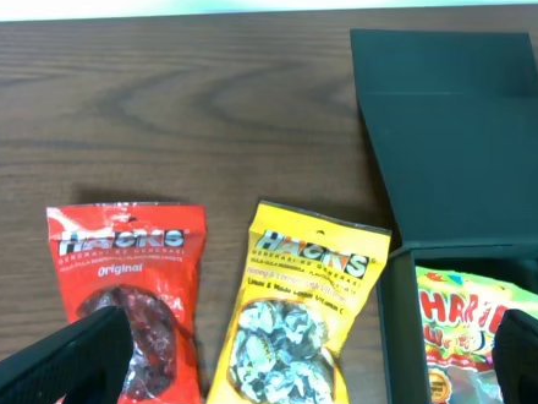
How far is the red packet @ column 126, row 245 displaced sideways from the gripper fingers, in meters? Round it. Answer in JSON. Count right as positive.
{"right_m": -0.14}
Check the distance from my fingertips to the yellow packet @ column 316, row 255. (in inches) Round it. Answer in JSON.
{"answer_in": 8}
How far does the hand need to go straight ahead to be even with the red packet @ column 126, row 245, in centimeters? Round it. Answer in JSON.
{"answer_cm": 18}
